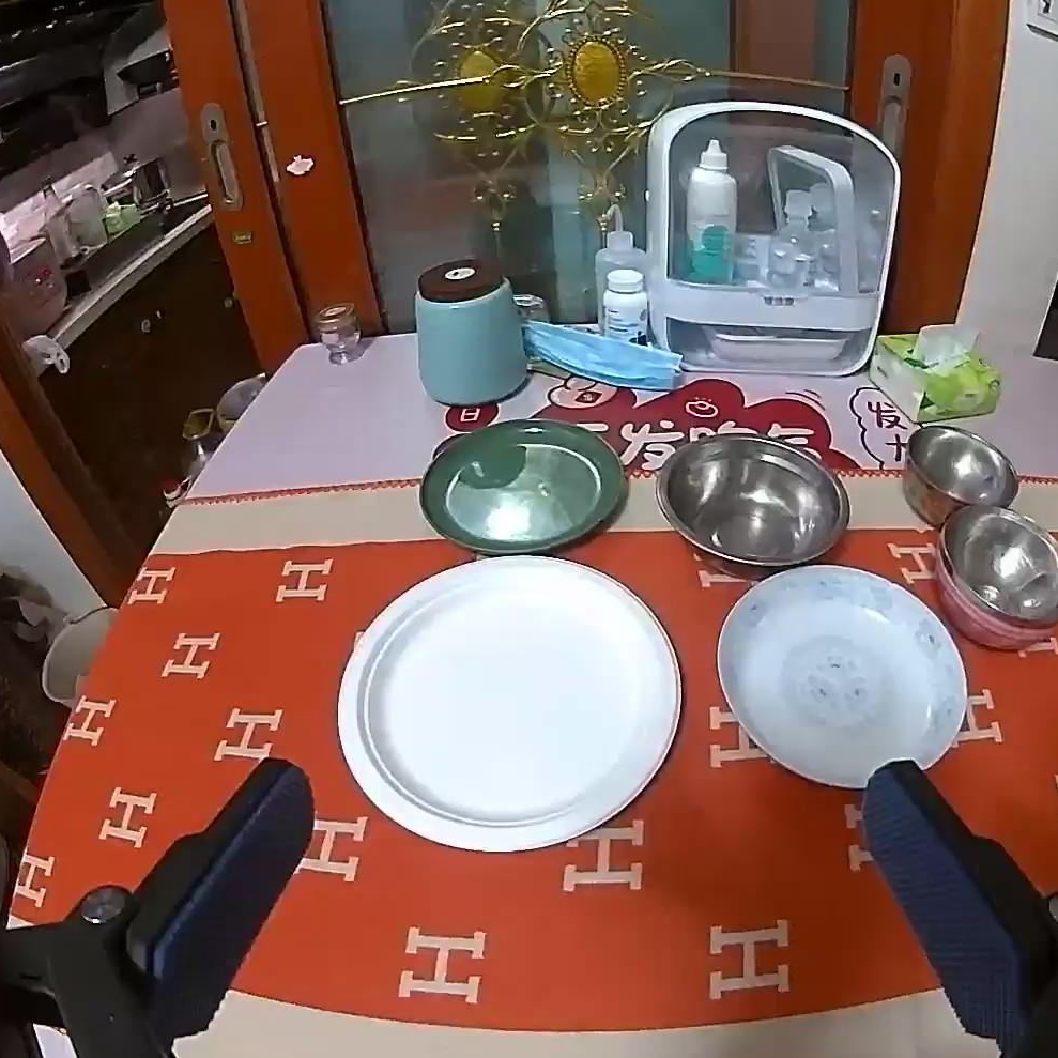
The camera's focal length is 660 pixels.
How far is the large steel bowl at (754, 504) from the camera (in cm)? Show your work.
Real size ≈ 15.1 cm
Edges: (659, 479), (845, 525)
Size in the image = √((845 − 659)² + (525 − 479)²) = 192 px
Distance from the camera = focal length × real size ÷ size in the image = 660 × 15.1 ÷ 192 = 51.9 cm
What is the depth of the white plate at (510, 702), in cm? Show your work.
Real size ≈ 22.6 cm
Edges: (338, 703), (678, 703)
Size in the image = 678 − 338 = 340 px
Distance from the camera = focal length × real size ÷ size in the image = 660 × 22.6 ÷ 340 = 43.9 cm
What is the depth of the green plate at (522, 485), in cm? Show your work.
Real size ≈ 17.9 cm
Edges: (420, 487), (625, 487)
Size in the image = 625 − 420 = 205 px
Distance from the camera = focal length × real size ÷ size in the image = 660 × 17.9 ÷ 205 = 57.6 cm
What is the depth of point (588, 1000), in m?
0.306
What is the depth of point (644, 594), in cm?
49.6
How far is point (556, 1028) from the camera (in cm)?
29.5
